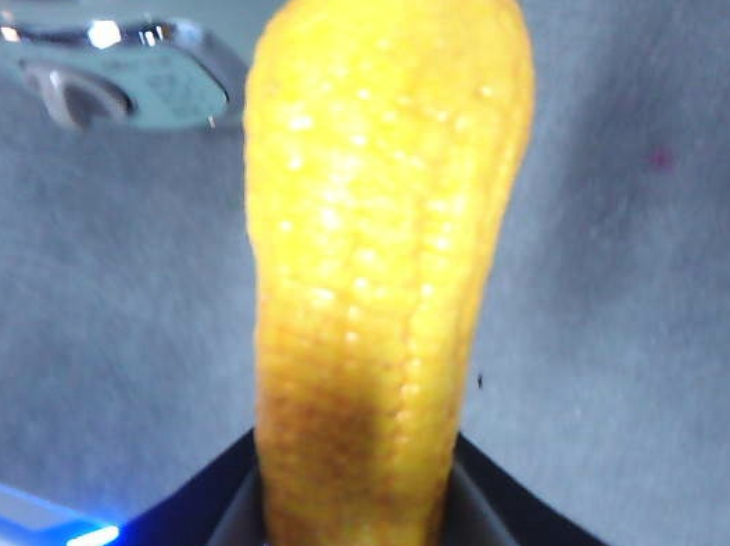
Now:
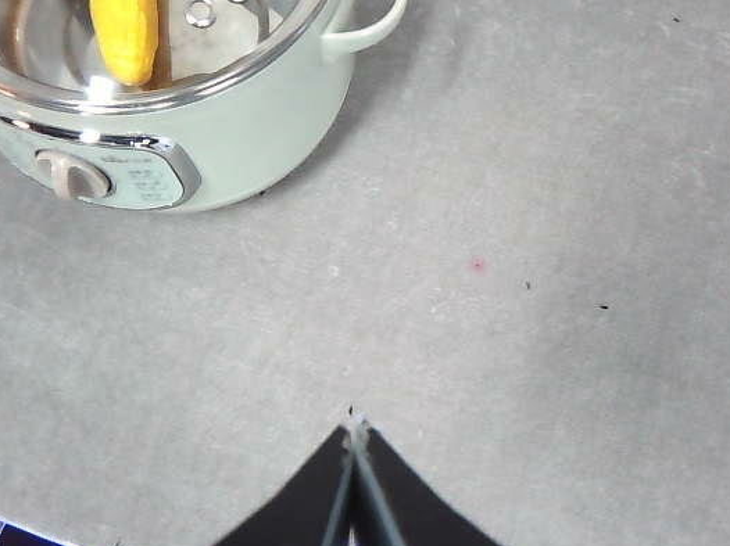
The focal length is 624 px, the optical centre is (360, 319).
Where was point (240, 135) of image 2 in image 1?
hidden
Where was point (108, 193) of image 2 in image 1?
[129, 112]
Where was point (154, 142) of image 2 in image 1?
[172, 30]
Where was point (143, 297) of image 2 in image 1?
[205, 240]
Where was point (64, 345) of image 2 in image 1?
[120, 308]
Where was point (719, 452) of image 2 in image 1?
out of view
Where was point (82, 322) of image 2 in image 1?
[137, 277]
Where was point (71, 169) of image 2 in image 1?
[67, 86]
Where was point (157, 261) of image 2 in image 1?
[217, 191]
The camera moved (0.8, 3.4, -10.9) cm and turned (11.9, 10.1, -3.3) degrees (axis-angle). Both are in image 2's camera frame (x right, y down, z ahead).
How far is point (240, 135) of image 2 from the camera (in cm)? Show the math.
Match in image 1: hidden, so can't triangulate
Estimated depth ≈ 34.6 cm
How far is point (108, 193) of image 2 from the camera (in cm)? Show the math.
Match in image 1: (129, 112)
Lens distortion: small
Corrected for the turn = (129, 112) rotated by (-11.9, -10.1, 3.3) degrees = (19, 221)
Parallax in x = 19 - 108 = -89 px
Pixels from centre = 19 - 360 = -341 px
Depth = (focal length * move right - pixels from centre * move ahead) / parallax = (624 * 0.8 - (-341) * (-10.9)) / (-89) = (499.2 - 3716.9) / (-89) = -3217.7 / (-89) = 36.2 cm
